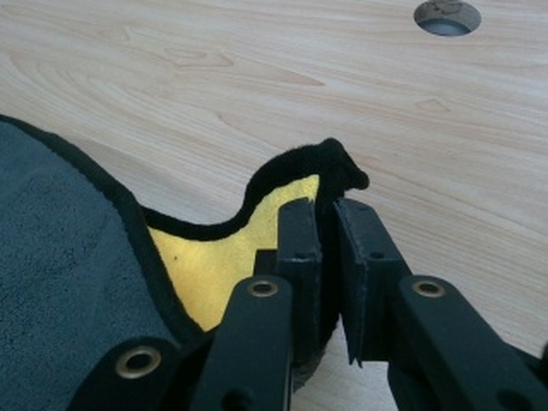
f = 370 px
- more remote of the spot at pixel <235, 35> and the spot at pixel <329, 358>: the spot at pixel <235, 35>
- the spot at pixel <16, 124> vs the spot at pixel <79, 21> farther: the spot at pixel <79, 21>
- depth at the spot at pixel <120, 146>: 25 centimetres
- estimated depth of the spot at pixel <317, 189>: 11 centimetres
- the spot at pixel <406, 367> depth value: 7 centimetres
